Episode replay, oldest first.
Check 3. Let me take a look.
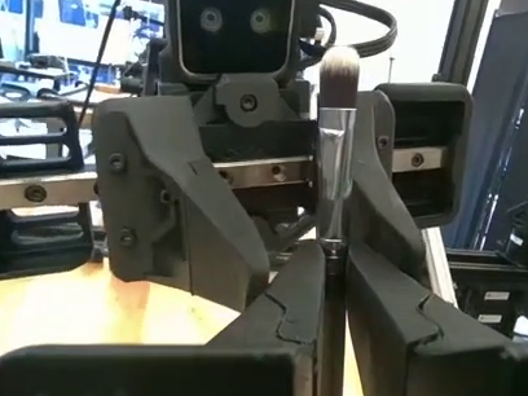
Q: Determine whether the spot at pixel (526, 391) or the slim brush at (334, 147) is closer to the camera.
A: The spot at pixel (526, 391).
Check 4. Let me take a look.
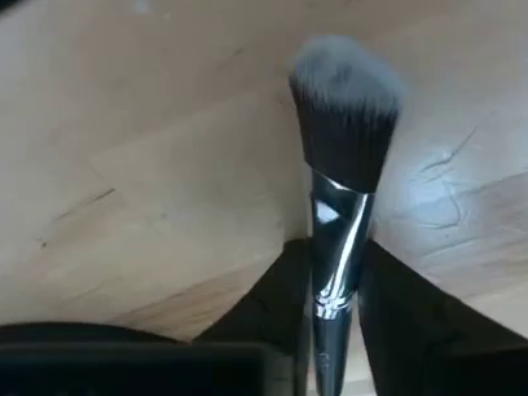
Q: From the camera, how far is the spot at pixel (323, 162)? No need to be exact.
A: 78 millimetres.
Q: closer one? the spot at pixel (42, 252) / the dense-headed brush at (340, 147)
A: The dense-headed brush at (340, 147).
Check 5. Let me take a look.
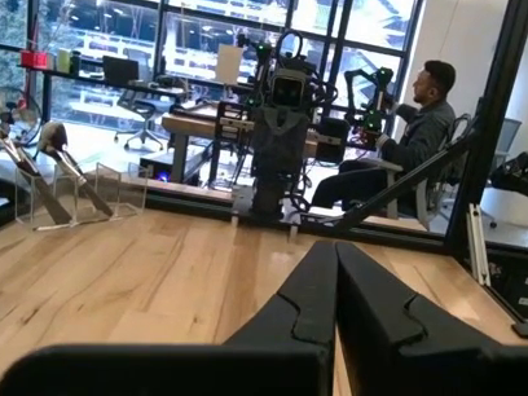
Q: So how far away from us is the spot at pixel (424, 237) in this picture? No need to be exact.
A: 793 millimetres.
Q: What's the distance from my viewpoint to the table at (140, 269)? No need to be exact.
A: 550 millimetres.
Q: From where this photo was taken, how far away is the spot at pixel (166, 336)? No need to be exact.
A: 425 millimetres.
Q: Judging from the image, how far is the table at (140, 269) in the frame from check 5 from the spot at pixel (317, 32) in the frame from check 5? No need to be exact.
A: 3869 millimetres.
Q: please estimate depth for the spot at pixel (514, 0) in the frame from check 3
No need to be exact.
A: 3707 millimetres.
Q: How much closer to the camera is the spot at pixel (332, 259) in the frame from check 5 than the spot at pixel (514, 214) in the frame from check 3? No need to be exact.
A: 603 millimetres.
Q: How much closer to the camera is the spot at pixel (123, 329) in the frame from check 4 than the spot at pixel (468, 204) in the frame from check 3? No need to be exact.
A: 2568 millimetres.
